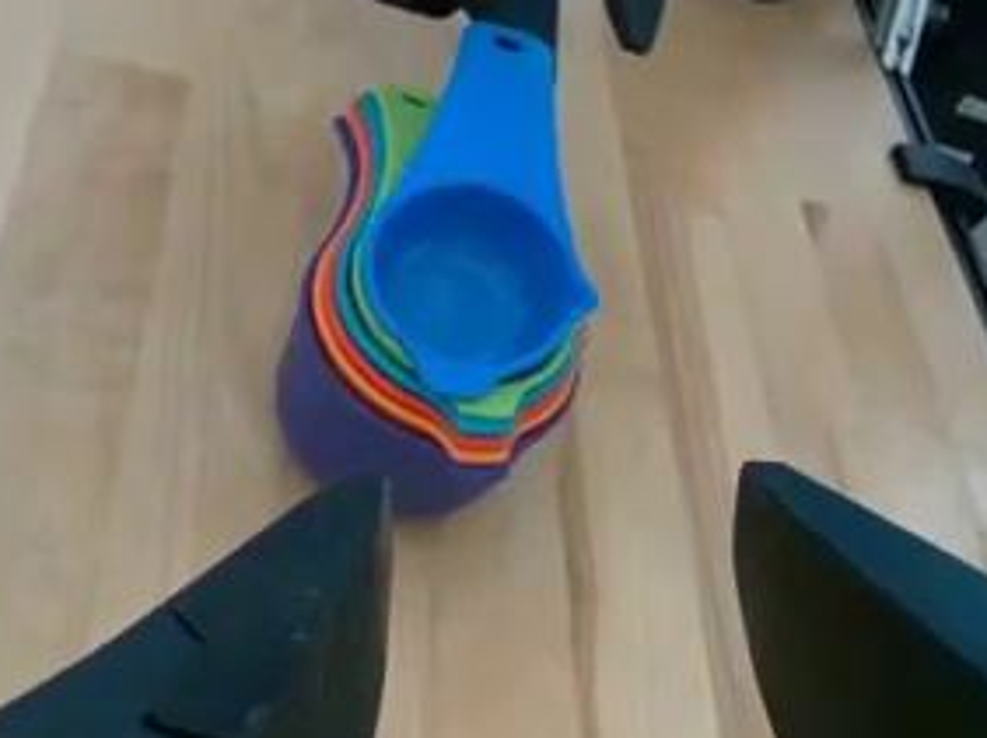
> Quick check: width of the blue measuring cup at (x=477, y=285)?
0.058 metres
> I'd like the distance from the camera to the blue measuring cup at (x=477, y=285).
0.330 metres
